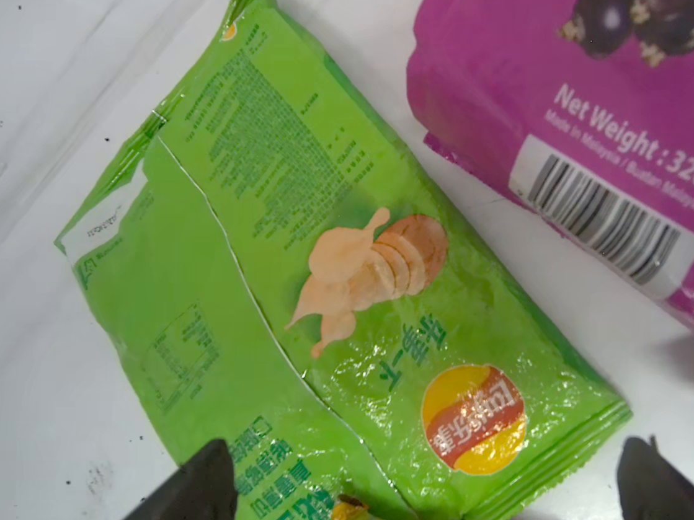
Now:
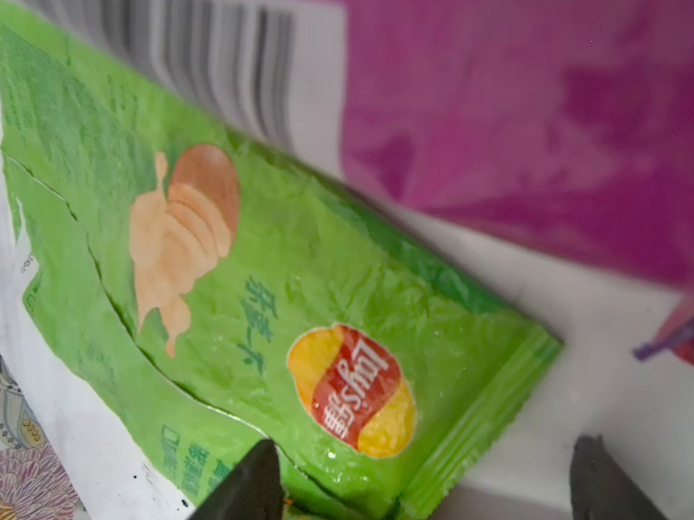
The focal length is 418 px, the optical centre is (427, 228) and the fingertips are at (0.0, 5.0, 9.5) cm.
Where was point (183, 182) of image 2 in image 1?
[399, 234]
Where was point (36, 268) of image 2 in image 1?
[112, 237]
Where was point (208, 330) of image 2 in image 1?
[363, 344]
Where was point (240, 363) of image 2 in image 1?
[376, 377]
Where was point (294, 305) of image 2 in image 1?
[459, 343]
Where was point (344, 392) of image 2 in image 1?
[471, 416]
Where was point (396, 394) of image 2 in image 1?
[512, 425]
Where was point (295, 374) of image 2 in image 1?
[429, 395]
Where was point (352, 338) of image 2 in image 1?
[495, 377]
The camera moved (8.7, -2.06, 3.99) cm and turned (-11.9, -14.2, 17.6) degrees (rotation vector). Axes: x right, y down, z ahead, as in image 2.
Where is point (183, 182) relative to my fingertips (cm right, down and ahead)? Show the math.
Match in image 1: (399, 234)
Lens distortion: small
With the camera's turn undone = (399, 234) rotated by (11.9, 14.2, -17.6) degrees = (492, 139)
Disparity in x = 492 − 183 = 309 px
Pixels from centre = 492 − 427 = 65 px
Depth = (focal length × move right − pixels from centre × move ahead) ÷ disparity = (418 × 8.7 − 65 × 3.99) ÷ 309 = (3636.6 − 259.35) ÷ 309 = 3377.25 ÷ 309 = 10.9 cm
Right of the camera = (x − centre x) × depth ÷ focal length = (183 − 427) × 10.9 ÷ 418 = -6.4 cm
Down from the camera = (y − centre y) × depth ÷ focal length = (182 − 228) × 10.9 ÷ 418 = -1.2 cm
From the fingertips = (right, down, depth) − fingertips = (-6.4, -1.2, 10.9) − (0.0, 5.0, 9.5) = (-6.4, -6.2, 1.4) cm
Between the fingers? no
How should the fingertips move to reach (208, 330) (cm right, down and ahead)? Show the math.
Match in image 1: (363, 344)
Lens distortion: small
With the camera's turn undone = (363, 344) rotated by (11.9, 14.2, -17.6) degrees = (490, 253)
Disparity in x = 490 − 208 = 282 px
Pixels from centre = 490 − 427 = 63 px
Depth = (focal length × move right − pixels from centre × move ahead) ÷ disparity = (418 × 8.7 − 63 × 3.99) ÷ 282 = (3636.6 − 251.37) ÷ 282 = 3385.23 ÷ 282 = 12.0 cm
Right of the camera ≈ -6.3 cm
Down from the camera ≈ 2.7 cm
From the fingertips = (right, down, depth) − fingertips = (-6.3, 2.7, 12.0) − (0.0, 5.0, 9.5) = (-6.3, -2.3, 2.5) cm
Between the fingers? no
